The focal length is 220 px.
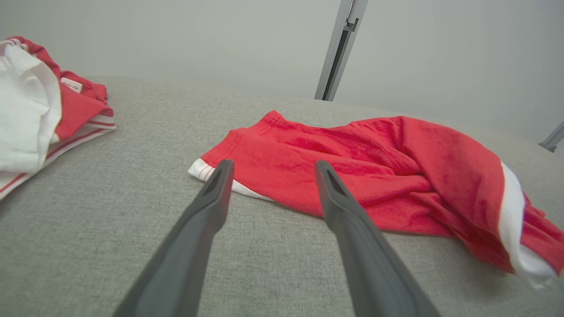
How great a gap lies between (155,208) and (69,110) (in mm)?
139

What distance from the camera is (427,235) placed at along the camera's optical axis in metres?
0.192

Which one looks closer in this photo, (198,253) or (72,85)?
(198,253)

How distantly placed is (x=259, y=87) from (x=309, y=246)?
23.88 inches

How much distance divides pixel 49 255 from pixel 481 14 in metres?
0.997

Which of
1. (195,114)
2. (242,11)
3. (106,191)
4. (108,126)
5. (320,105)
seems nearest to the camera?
(106,191)

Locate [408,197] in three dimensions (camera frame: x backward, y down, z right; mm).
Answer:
(-202, 42, 121)

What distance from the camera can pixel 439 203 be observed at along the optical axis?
193mm

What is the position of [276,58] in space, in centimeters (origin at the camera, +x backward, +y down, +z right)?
(-65.0, -28.6, -1.5)

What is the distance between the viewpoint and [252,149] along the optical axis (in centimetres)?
22.2

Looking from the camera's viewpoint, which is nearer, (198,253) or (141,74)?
(198,253)

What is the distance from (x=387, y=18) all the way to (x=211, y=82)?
55.6cm

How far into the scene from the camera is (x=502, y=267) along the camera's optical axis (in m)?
0.166

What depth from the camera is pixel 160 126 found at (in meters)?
0.259

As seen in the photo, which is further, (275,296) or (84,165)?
(84,165)

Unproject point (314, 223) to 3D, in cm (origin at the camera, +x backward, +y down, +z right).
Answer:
(-18.4, 6.1, 2.9)

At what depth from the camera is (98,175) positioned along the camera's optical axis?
189 millimetres

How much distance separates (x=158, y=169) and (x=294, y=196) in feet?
0.429

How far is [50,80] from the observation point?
19.0cm

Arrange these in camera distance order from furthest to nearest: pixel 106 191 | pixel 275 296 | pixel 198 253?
pixel 106 191 → pixel 275 296 → pixel 198 253

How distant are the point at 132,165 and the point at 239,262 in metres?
0.140

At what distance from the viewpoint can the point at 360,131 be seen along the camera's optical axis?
248 millimetres

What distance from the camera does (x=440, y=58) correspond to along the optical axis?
0.671 m
